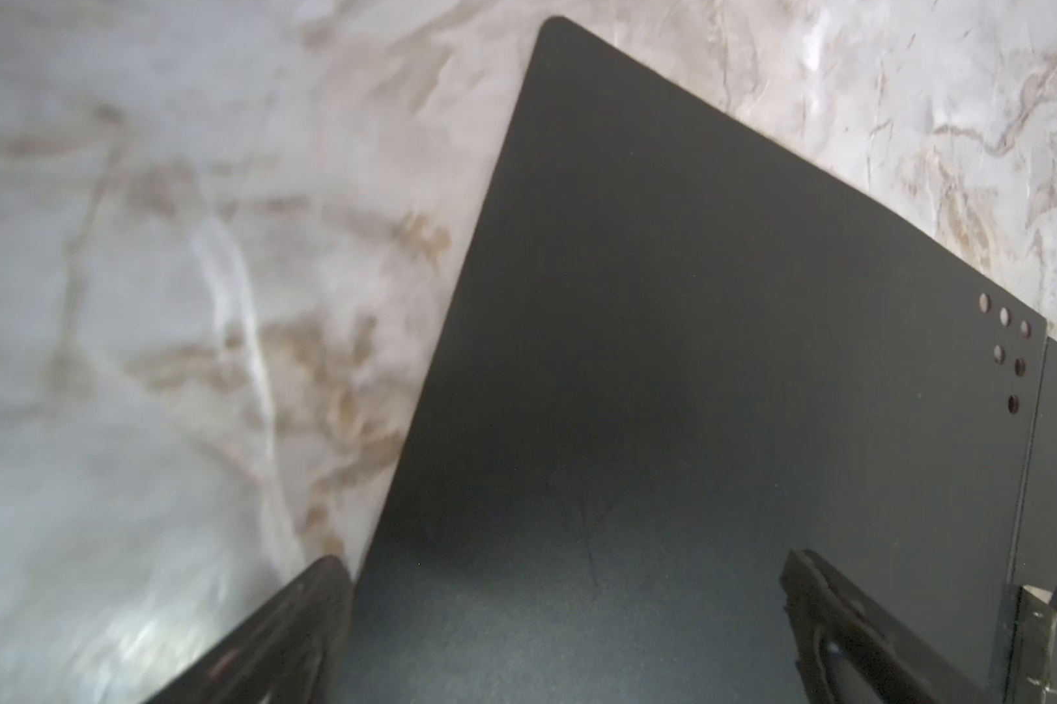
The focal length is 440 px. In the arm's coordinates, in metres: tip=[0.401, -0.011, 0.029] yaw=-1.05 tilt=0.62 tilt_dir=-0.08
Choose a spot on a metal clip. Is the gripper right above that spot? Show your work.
Metal clip: at (1043, 608)
Going straight down, the gripper lands at: (542, 555)
Gap right in the picture ≈ 0.226 m
Gap up in the picture ≈ -0.056 m
Picture right, in the arm's axes = (cos(yaw), sin(yaw)) = (cos(-1.05), sin(-1.05)) = (0.498, -0.867)
Picture up, in the arm's axes = (-sin(yaw), cos(yaw)) = (0.867, 0.498)
Move = gap right × picture right + gap up × picture up = 0.226 × (0.498, -0.867) + (-0.056) × (0.867, 0.498) = (0.064, -0.224) m
New position = tip + move = (0.401, -0.011) + (0.064, -0.224) = (0.465, -0.235) m
Distance to move = √(0.064² + (-0.224)²) = 0.233 m
Lined up (within 0.02 m)? 0.233 ≥ 0.02, so no
